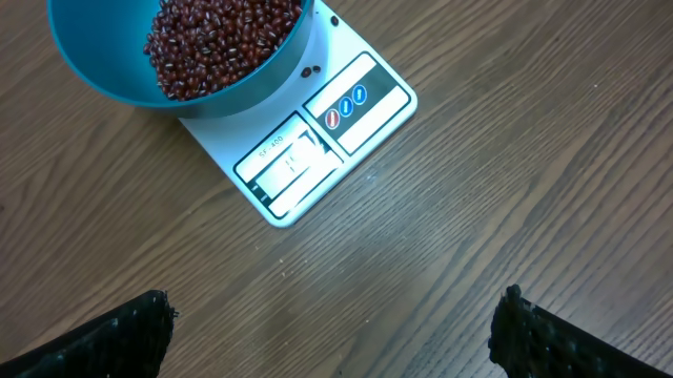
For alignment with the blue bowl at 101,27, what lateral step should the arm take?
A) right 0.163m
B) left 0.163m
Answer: B
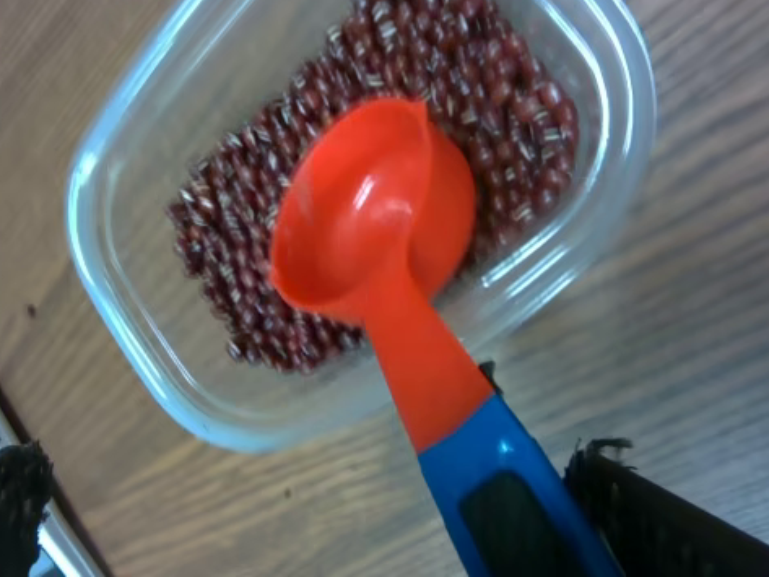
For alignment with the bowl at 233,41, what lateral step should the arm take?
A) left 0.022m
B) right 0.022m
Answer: A
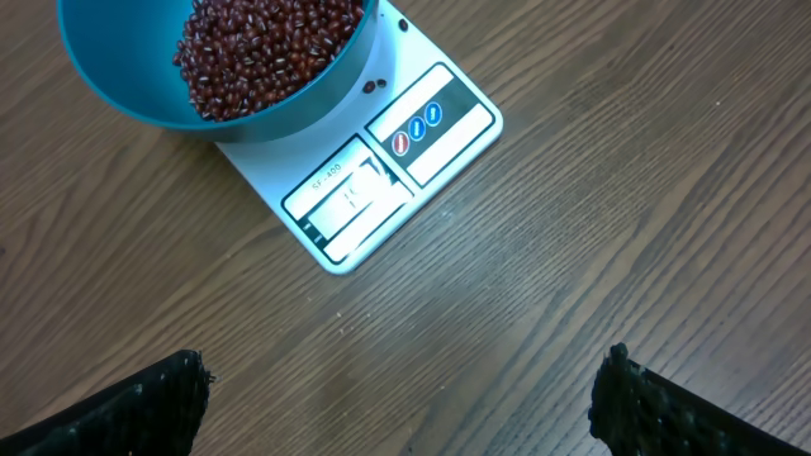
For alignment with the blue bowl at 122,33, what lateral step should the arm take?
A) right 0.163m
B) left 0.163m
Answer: B
